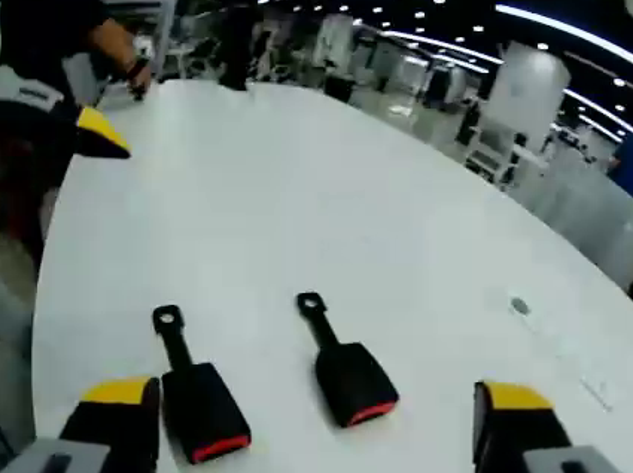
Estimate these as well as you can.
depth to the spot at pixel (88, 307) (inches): 12.5
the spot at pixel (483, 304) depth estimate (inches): 17.2
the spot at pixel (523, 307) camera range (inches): 17.3
